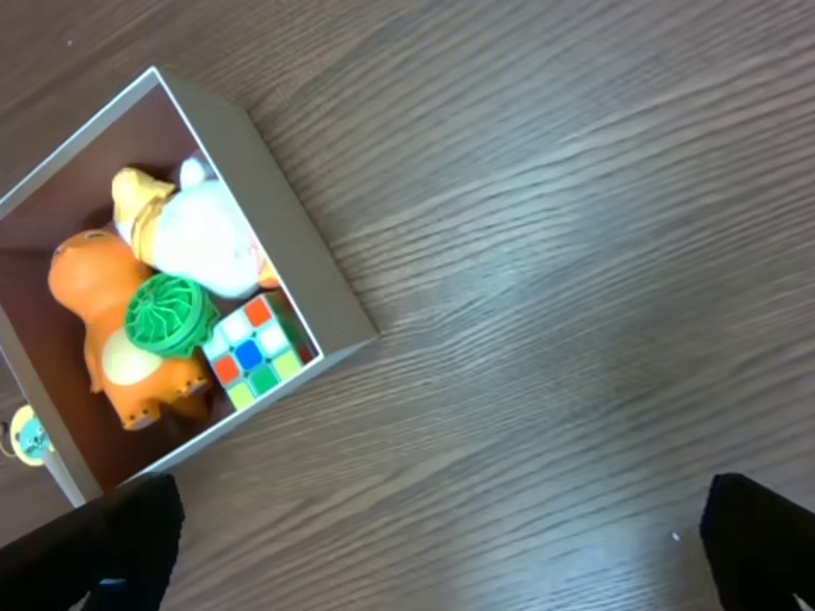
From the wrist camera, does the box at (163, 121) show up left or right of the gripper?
Left

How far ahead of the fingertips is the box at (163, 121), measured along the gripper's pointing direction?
29.2 cm

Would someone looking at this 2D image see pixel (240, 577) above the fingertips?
No

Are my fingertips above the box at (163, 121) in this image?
No

